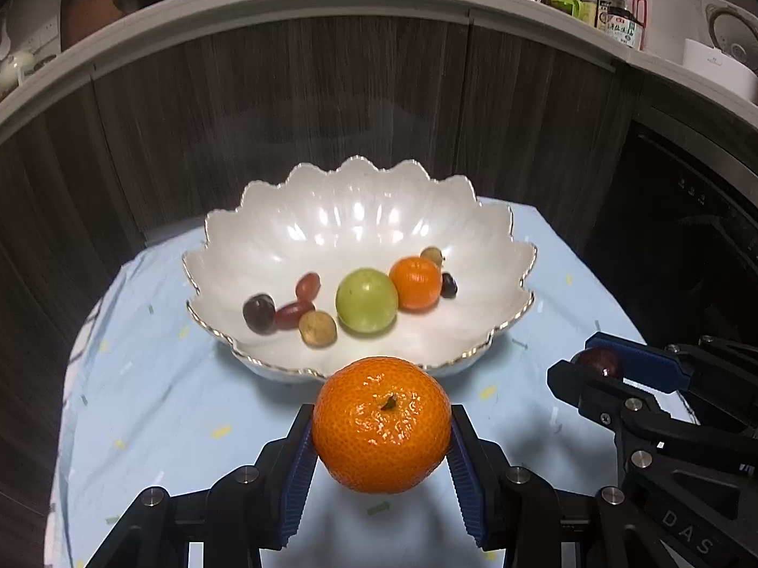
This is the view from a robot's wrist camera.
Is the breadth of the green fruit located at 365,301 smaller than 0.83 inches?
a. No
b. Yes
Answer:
a.
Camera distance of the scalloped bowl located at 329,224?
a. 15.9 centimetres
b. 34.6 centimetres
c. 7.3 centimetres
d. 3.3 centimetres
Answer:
b.
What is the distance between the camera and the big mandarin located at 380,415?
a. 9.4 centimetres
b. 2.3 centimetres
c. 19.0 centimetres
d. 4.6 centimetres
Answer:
a.
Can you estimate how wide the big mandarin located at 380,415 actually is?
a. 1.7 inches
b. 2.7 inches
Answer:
a.
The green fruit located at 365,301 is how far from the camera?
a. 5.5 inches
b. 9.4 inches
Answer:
b.
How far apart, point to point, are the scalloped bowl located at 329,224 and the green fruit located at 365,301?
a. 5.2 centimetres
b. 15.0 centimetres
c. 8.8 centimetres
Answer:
b.
